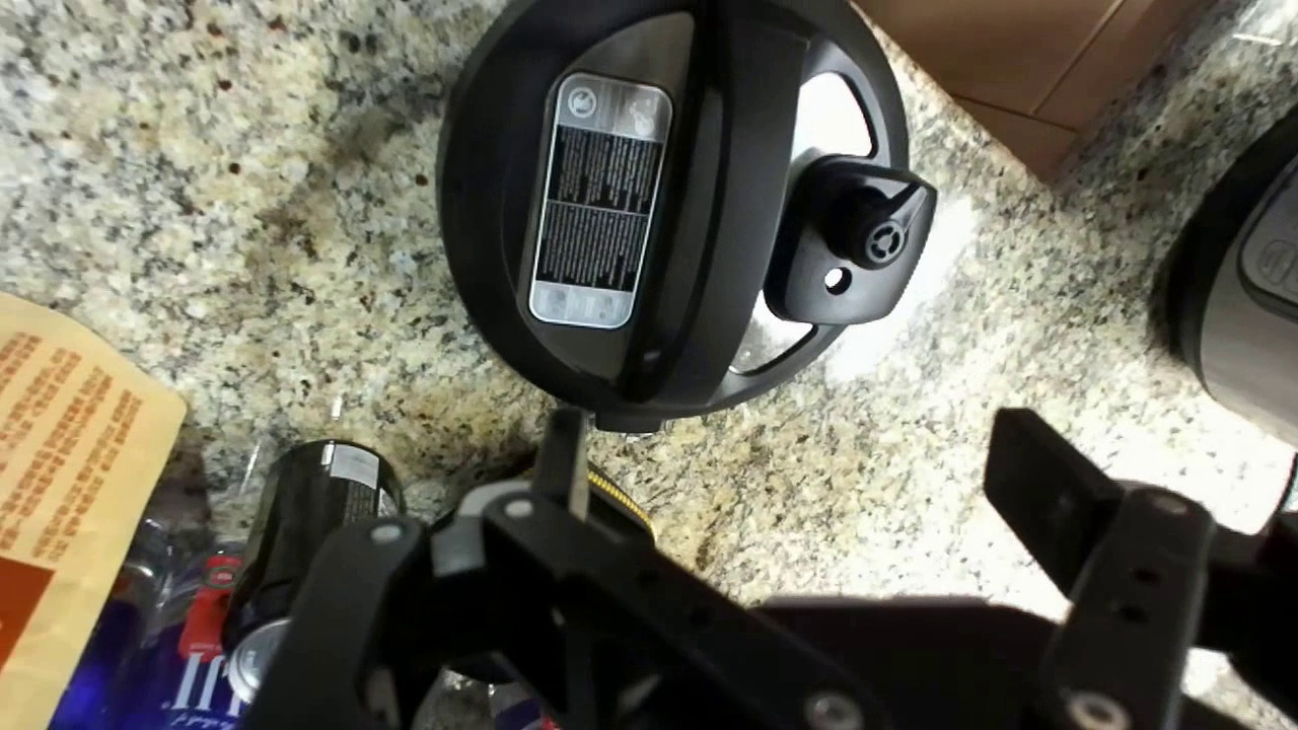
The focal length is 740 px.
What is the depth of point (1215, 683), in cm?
77.6
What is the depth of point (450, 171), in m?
0.287
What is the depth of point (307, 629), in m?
0.090
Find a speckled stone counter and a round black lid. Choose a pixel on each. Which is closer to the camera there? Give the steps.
Speckled stone counter: at (255, 254), depth ≈ 32.9 cm
Round black lid: at (690, 204), depth ≈ 29.0 cm
Compare the depths: 29.0 < 32.9
Answer: round black lid
